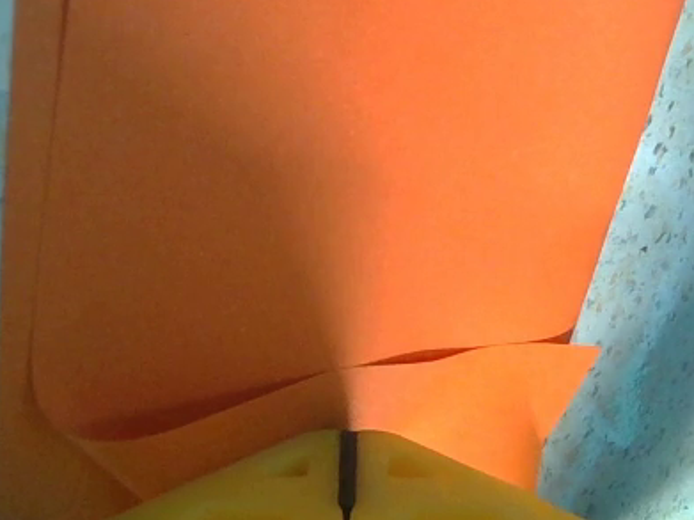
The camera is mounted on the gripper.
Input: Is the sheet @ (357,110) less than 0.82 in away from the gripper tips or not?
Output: Nope
